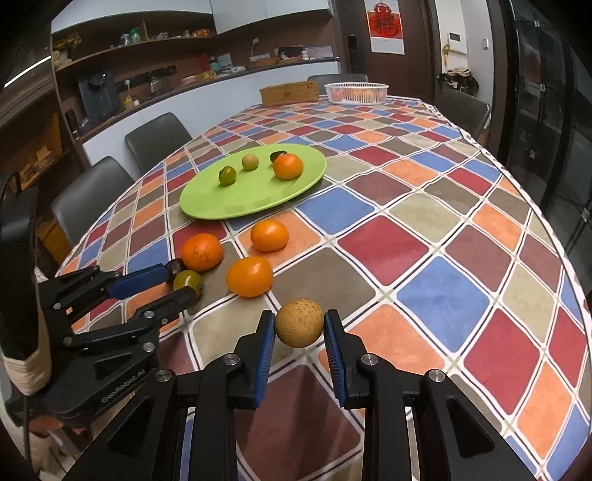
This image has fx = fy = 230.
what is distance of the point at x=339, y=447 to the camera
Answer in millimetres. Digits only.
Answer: 98
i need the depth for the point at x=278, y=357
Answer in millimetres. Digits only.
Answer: 146
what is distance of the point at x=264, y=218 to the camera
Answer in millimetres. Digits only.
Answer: 256
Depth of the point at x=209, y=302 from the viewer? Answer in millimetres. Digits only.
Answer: 187
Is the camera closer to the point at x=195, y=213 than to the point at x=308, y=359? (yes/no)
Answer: No.
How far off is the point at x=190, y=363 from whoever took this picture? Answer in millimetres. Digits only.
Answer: 148
